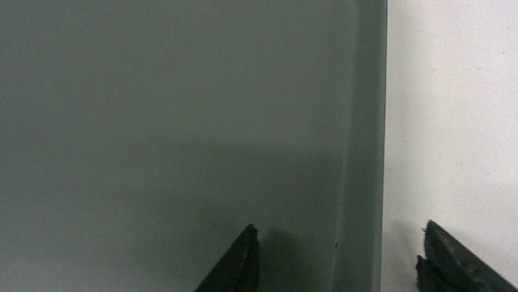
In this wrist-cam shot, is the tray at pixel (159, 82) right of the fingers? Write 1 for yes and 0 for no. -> 0
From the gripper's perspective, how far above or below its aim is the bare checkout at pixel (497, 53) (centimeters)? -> 3.0 centimetres up.
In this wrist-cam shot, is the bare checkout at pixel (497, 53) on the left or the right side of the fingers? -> Right.
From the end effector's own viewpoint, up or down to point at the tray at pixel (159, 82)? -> Up.
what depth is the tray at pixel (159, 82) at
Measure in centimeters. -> Approximately 13.0 centimetres.
